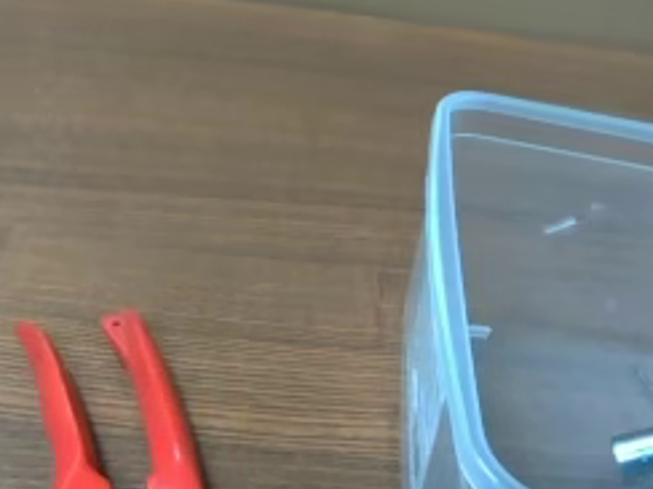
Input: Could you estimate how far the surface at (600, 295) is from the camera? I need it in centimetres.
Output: around 36.9 centimetres
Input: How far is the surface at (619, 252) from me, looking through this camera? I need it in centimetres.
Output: around 35.5 centimetres
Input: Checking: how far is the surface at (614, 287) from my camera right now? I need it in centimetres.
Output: around 36.6 centimetres
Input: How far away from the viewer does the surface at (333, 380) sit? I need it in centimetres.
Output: around 33.7 centimetres
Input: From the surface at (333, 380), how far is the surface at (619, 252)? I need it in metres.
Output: around 0.124 metres
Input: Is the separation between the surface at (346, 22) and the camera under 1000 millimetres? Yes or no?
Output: yes
